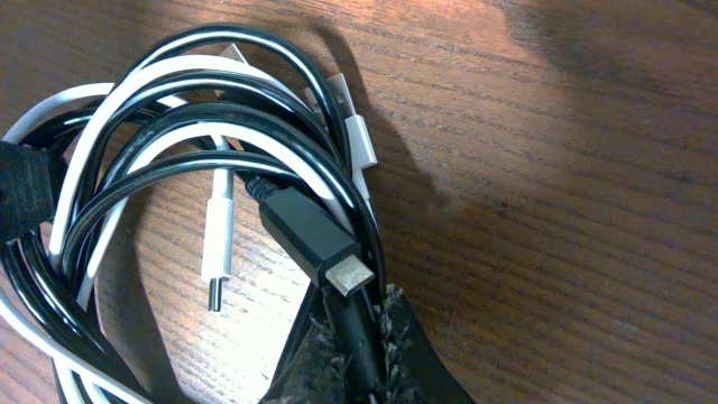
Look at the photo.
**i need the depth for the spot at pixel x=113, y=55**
That's 12.0 cm.

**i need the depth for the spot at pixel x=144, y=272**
That's 11.7 cm.

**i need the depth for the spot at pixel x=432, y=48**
That's 9.4 cm.

